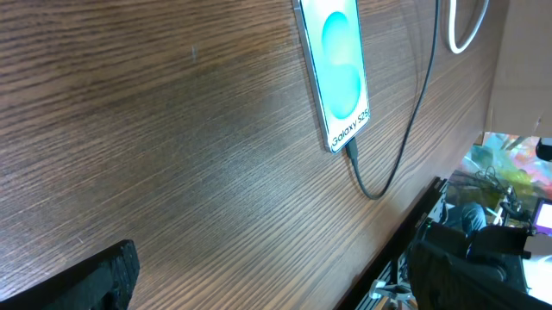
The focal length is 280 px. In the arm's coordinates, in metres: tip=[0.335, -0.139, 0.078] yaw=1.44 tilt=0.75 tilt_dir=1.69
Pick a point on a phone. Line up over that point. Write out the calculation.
Phone: at (329, 21)
Going straight down, the gripper lands at: (164, 178)
Error right in the image ~ 0.139 m
Error up in the image ~ 0.100 m
Image right, in the arm's axes = (cos(yaw), sin(yaw)) = (cos(1.44), sin(1.44)) = (0.130, 0.991)
Image up, in the arm's axes = (-sin(yaw), cos(yaw)) = (-0.991, 0.130)
Move = error right * image right + error up * image up = 0.139 * (0.130, 0.991) + 0.100 * (-0.991, 0.130) = (-0.081, 0.151) m
Goal = tip + move = (0.335, -0.139) + (-0.081, 0.151) = (0.254, 0.012) m
Distance to move = sqrt((-0.081)**2 + 0.151**2) = 0.171 m
Already lined up (within 0.02 m)? 0.171 >= 0.02, so no
